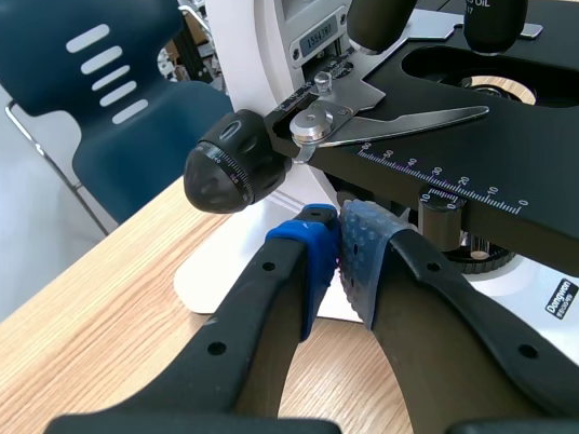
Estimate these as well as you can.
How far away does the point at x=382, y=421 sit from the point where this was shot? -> 0.26 m
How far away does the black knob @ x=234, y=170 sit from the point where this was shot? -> 0.24 m
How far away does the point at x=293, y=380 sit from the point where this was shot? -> 0.29 m
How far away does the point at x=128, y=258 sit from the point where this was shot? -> 0.41 m
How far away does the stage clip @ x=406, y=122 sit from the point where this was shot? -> 0.16 m
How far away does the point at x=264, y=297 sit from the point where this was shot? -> 0.08 m
